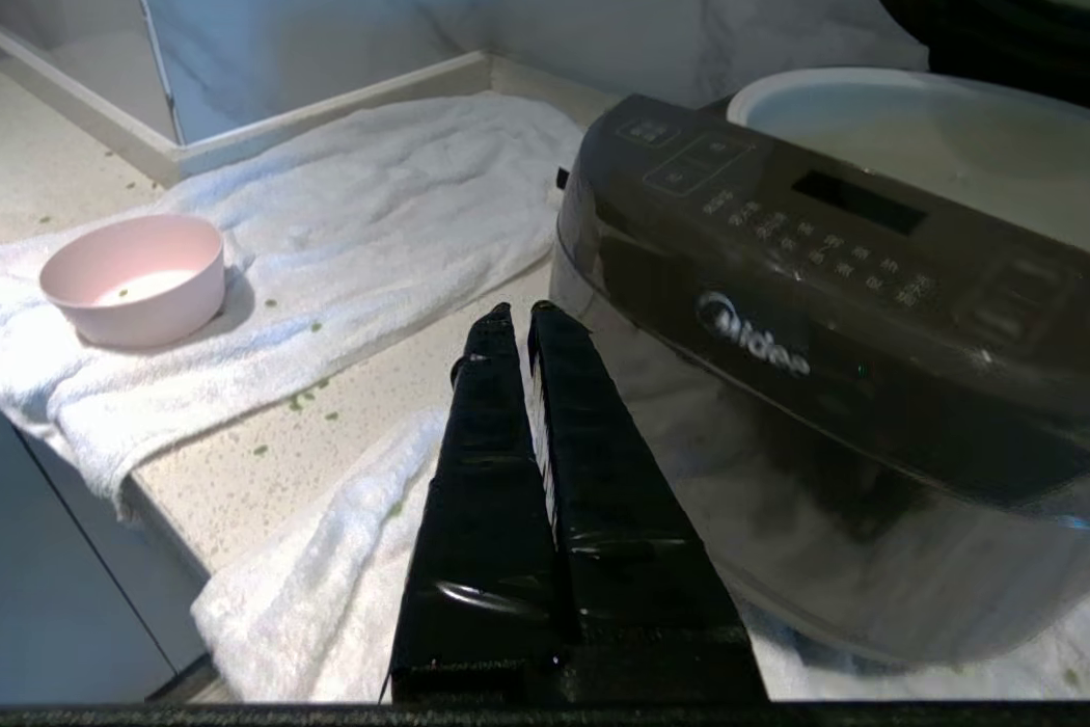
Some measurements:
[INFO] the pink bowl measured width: 0.119 metres
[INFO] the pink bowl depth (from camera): 0.498 metres
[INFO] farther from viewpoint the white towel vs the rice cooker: the white towel
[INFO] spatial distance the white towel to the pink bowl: 0.220 metres
